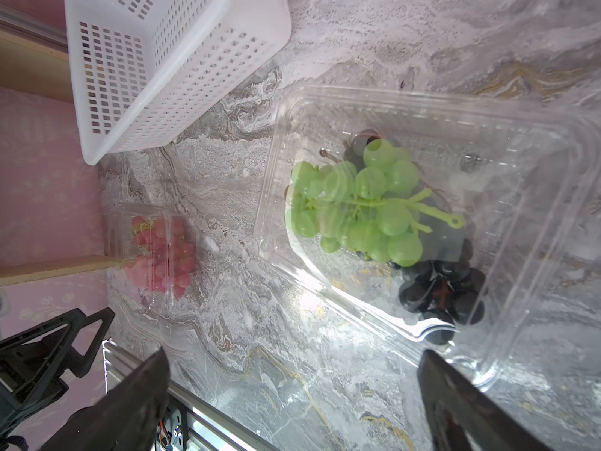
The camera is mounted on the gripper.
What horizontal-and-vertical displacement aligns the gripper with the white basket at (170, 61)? 9.6 cm left, 10.4 cm up.
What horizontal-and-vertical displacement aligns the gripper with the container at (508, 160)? 13.8 cm right, 4.8 cm up.
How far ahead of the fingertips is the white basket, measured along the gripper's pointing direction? Approx. 16.7 cm.
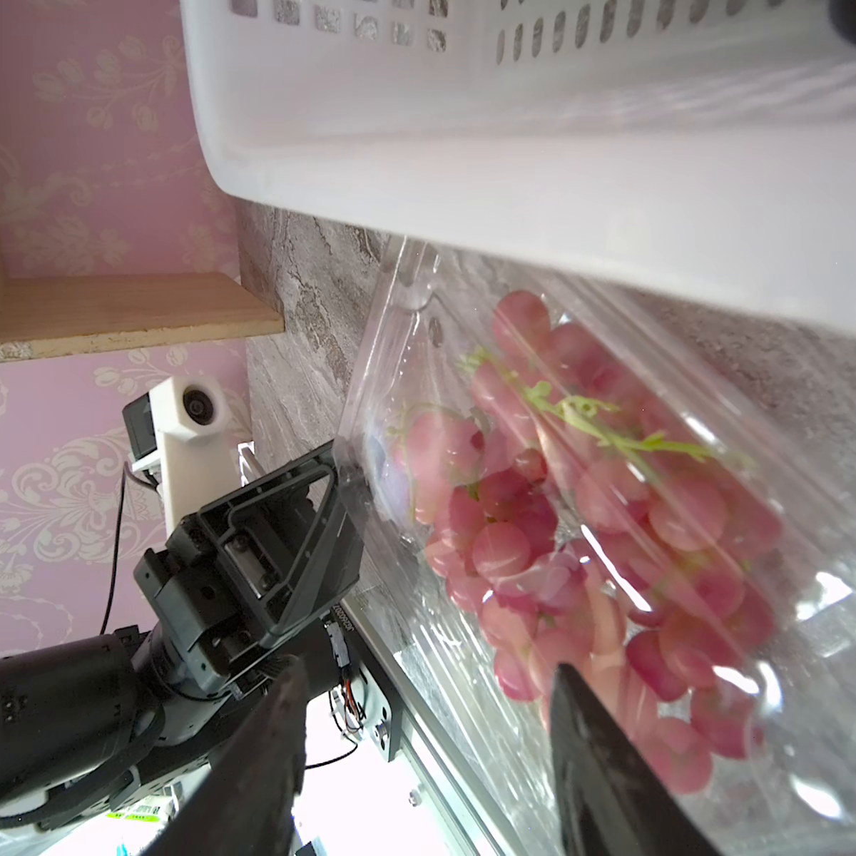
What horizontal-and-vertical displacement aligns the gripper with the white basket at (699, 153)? 2.5 cm right, 8.9 cm up.
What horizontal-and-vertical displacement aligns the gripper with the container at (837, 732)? 11.7 cm right, 4.7 cm down.
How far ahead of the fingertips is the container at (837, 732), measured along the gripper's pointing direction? Approx. 2.3 cm.
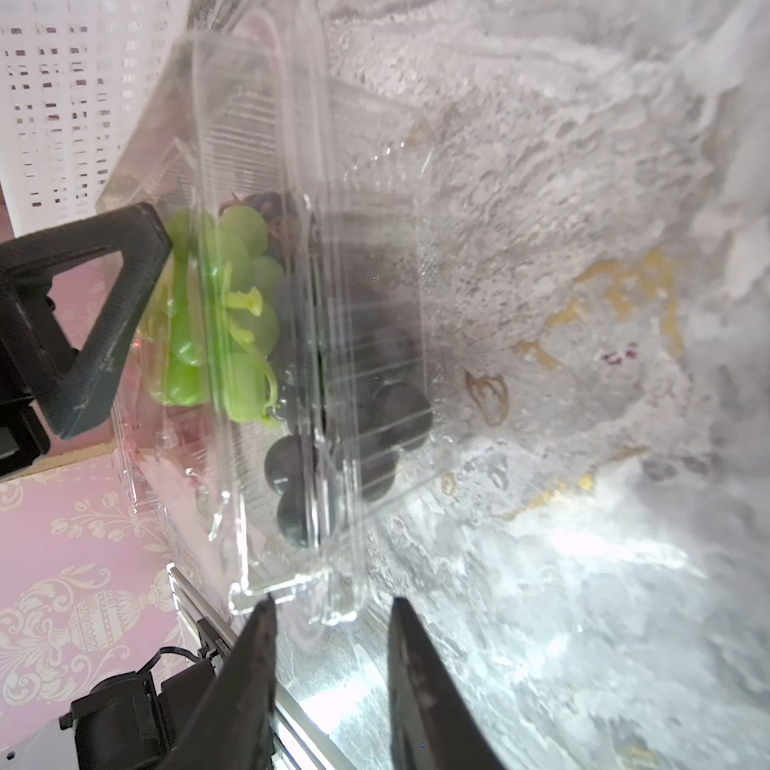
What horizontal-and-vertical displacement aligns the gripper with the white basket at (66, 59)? 13.1 cm left, 12.4 cm up.
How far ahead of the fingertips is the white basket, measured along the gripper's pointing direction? Approx. 19.4 cm.
